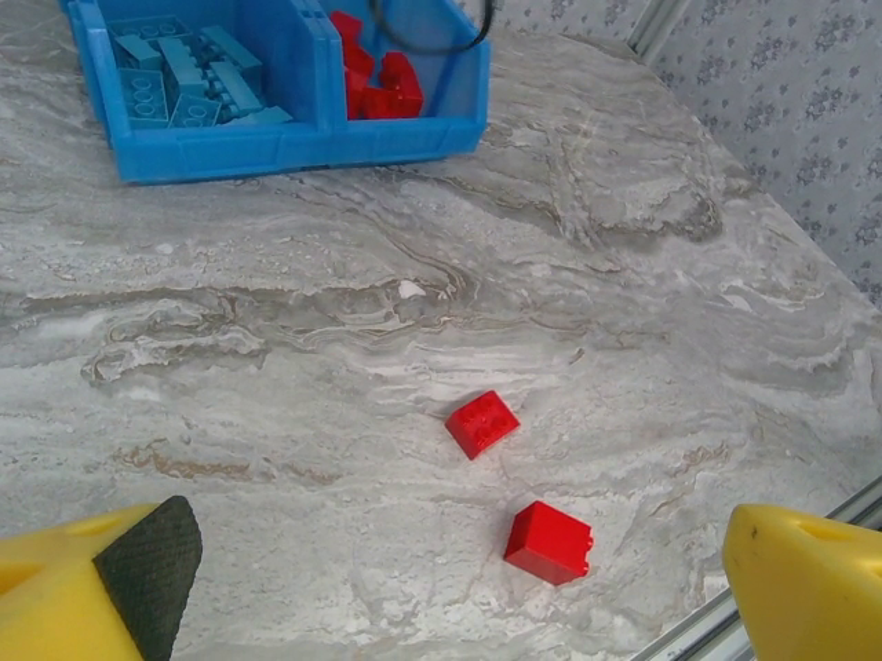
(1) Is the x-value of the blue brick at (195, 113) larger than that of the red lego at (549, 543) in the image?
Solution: no
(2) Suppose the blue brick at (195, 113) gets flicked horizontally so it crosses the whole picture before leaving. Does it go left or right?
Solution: right
